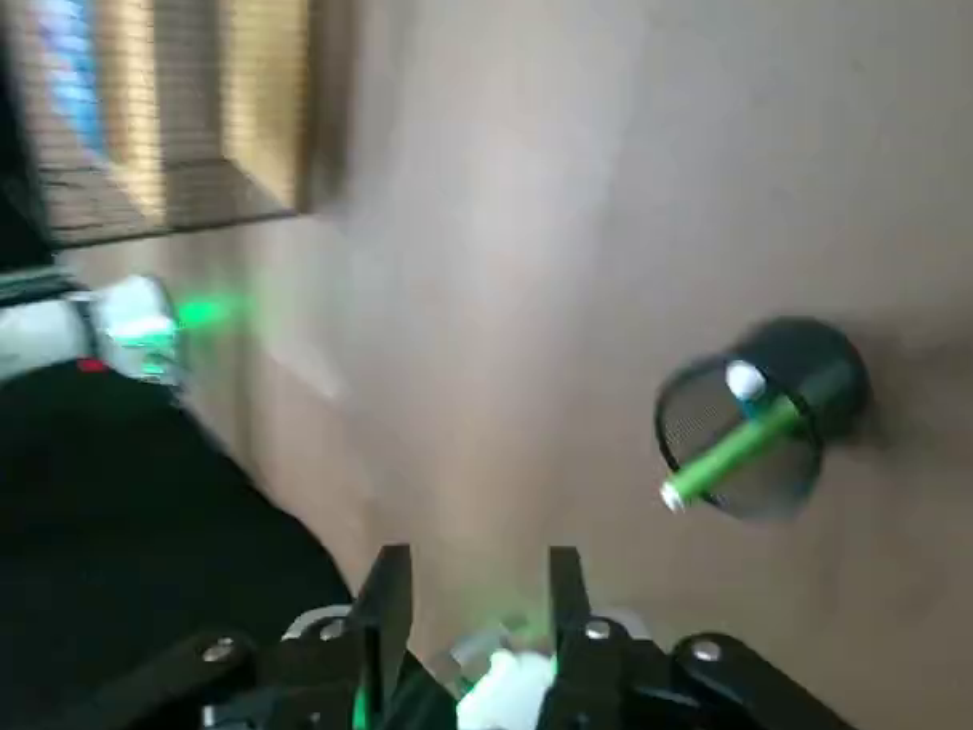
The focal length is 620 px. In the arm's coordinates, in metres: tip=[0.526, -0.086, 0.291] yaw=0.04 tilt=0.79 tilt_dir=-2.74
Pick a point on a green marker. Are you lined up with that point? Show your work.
Green marker: pixel (727, 450)
Spot straight below the gripper: (847, 314)
Error right in the picture ≈ -0.019 m
Error up in the picture ≈ -0.055 m
Picture right, in the arm's axes = (cos(yaw), sin(yaw)) = (cos(0.04), sin(0.04)) = (0.999, 0.040)
Picture up, in the arm's axes = (-sin(yaw), cos(yaw)) = (-0.040, 0.999)
Move = error right * picture right + error up * picture up = -0.019 * (0.999, 0.040) + (-0.055) * (-0.040, 0.999) = (-0.017, -0.056) m
Goal = tip + move = (0.526, -0.086) + (-0.017, -0.056) = (0.509, -0.142) m
Distance to move = sqrt((-0.017)^2 + (-0.056)^2) = 0.059 m
Lined up (within 0.02 m)? 0.059 >= 0.02, so no
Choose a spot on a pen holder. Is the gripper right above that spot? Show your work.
Pen holder: pixel (764, 417)
Spot straight below the gripper: (847, 314)
Error right in the picture ≈ -0.004 m
Error up in the picture ≈ -0.031 m
Picture right, in the arm's axes = (cos(yaw), sin(yaw)) = (cos(0.04), sin(0.04)) = (0.999, 0.040)
Picture up, in the arm's axes = (-sin(yaw), cos(yaw)) = (-0.040, 0.999)
Move = error right * picture right + error up * picture up = -0.004 * (0.999, 0.040) + (-0.031) * (-0.040, 0.999) = (-0.003, -0.031) m
Goal = tip + move = (0.526, -0.086) + (-0.003, -0.031) = (0.523, -0.117) m
Distance to move = sqrt((-0.003)^2 + (-0.031)^2) = 0.031 m
Lined up (within 0.02 m)? 0.031 >= 0.02, so no
